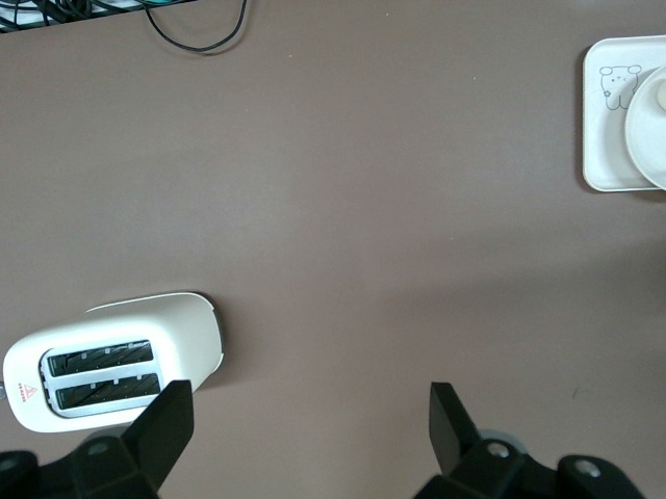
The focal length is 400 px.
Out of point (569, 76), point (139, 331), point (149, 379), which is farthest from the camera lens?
point (569, 76)

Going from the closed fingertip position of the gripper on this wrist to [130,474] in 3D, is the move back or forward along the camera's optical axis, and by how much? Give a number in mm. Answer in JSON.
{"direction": "back", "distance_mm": 73}

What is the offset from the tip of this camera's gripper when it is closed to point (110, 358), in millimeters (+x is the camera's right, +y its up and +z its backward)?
(-284, -74, -359)

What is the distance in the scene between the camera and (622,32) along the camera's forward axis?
587 millimetres

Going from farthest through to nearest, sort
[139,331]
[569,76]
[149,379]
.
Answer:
[569,76] → [149,379] → [139,331]

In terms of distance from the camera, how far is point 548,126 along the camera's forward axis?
23.60 inches

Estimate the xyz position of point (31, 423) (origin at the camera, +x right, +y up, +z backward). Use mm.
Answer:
(-377, -210, -496)

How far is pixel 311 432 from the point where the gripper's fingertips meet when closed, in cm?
52.7

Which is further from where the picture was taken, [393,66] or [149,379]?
[393,66]

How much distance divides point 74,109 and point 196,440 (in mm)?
549

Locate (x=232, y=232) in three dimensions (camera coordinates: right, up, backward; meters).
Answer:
(-0.159, 0.033, -0.619)

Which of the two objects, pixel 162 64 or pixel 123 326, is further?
pixel 162 64

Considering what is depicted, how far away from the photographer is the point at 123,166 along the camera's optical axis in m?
0.614

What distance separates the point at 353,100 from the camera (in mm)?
601

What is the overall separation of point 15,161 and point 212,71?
0.337 meters

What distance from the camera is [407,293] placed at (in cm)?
62.2

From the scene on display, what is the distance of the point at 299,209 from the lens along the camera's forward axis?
0.615m

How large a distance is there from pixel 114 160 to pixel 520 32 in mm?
639

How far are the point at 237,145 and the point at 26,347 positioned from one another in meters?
0.380

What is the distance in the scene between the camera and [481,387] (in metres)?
0.630

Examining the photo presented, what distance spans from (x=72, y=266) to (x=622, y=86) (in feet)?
2.877

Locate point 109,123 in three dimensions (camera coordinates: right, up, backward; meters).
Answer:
(-0.345, 0.199, -0.609)

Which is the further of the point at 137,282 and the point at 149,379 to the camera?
the point at 137,282

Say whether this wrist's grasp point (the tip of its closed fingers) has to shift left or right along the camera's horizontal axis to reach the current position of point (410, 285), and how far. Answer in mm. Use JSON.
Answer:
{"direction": "right", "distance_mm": 124}

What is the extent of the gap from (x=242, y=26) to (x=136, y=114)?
208mm

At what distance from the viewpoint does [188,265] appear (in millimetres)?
624

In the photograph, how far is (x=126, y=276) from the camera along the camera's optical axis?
62.7cm
